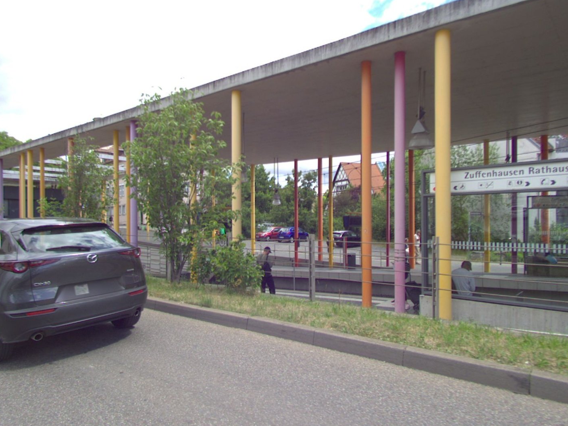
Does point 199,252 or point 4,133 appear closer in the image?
point 199,252

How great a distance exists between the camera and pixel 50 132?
20.0 metres

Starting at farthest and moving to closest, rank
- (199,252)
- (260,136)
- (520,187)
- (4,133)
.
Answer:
(4,133) > (260,136) > (520,187) > (199,252)

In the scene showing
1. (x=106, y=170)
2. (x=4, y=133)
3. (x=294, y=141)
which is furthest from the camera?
(x=4, y=133)

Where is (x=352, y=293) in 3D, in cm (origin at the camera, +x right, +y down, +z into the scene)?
(342, 396, 2050)

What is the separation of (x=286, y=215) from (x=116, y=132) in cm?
3001

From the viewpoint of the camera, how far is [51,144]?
21590 millimetres

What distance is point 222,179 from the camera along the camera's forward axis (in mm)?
7474

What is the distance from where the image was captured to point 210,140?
827 centimetres

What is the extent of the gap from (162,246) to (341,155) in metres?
20.9

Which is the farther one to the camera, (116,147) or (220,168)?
(116,147)

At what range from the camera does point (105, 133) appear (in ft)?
60.2

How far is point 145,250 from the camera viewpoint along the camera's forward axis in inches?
164

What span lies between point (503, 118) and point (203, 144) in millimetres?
12063

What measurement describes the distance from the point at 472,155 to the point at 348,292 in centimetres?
2003

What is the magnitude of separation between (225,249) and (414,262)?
1625cm

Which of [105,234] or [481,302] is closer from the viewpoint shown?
[105,234]

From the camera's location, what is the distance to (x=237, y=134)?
11592 millimetres

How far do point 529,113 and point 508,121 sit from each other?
3.64 ft

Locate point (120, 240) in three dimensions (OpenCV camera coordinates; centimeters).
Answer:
(-167, 27, 399)

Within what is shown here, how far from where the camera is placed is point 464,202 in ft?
102

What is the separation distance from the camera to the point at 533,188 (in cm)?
763

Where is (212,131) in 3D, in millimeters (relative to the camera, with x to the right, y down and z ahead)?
(-1507, -1644, 8355)
